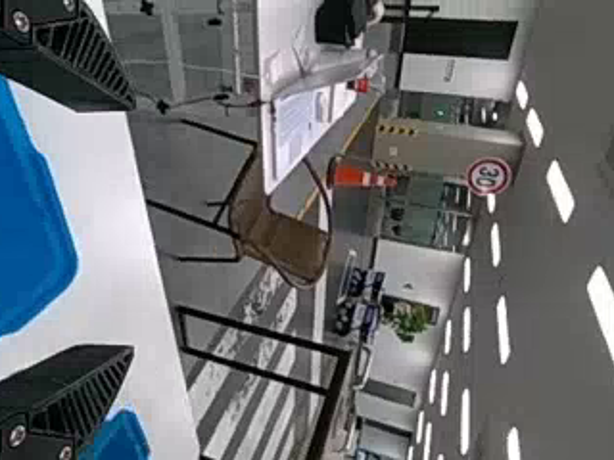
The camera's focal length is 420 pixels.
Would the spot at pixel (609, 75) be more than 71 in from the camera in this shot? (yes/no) yes
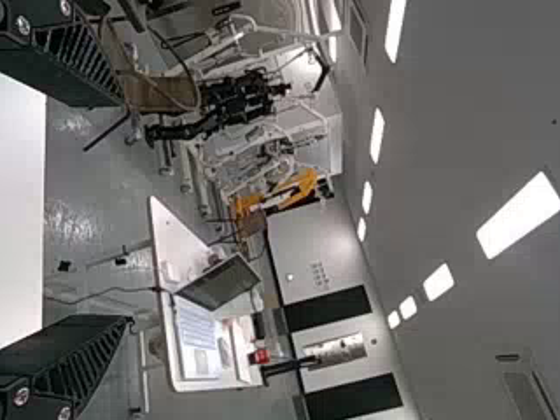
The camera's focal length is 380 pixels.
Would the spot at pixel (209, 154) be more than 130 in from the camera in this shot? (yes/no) yes
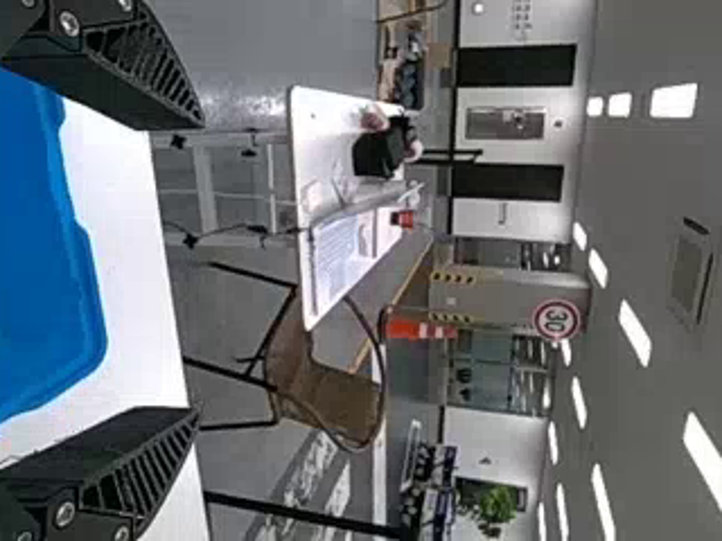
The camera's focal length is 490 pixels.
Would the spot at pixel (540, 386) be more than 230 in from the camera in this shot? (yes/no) yes
